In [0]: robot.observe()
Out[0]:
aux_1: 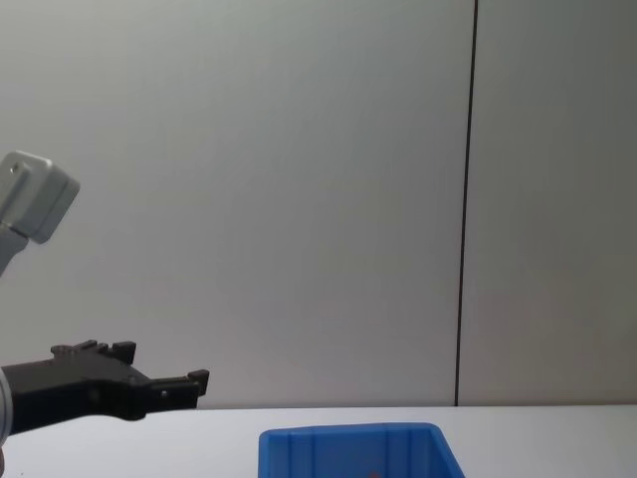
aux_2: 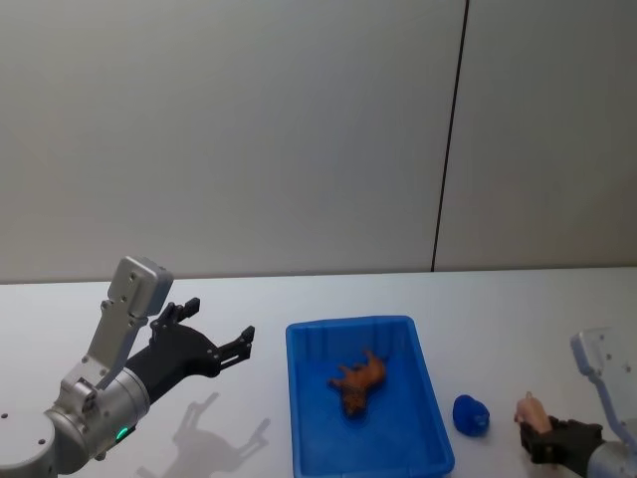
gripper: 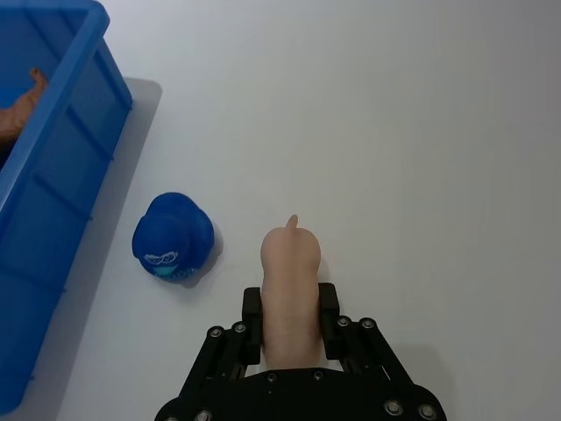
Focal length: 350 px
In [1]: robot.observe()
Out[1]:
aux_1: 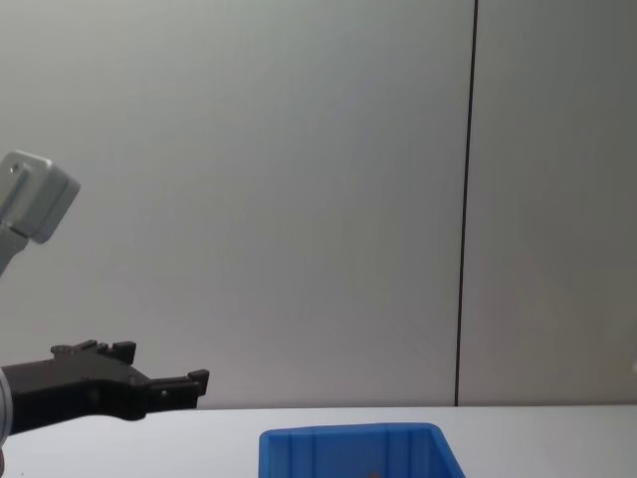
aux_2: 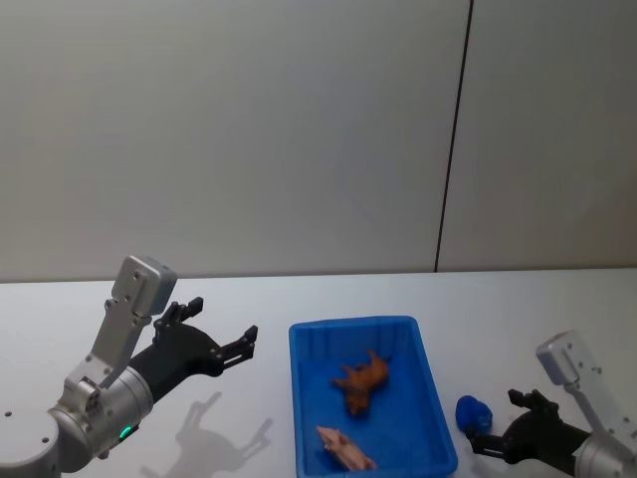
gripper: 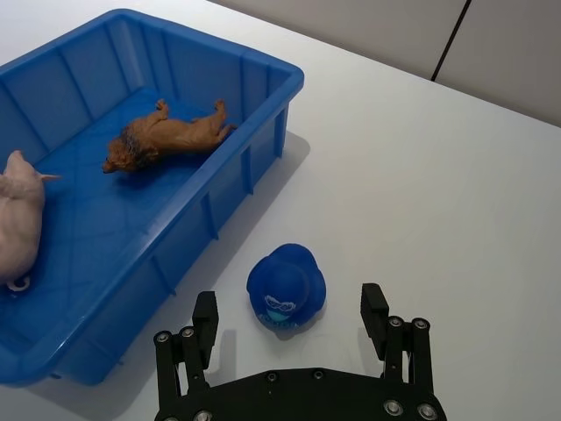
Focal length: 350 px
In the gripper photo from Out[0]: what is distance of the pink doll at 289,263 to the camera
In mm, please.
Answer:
169 millimetres
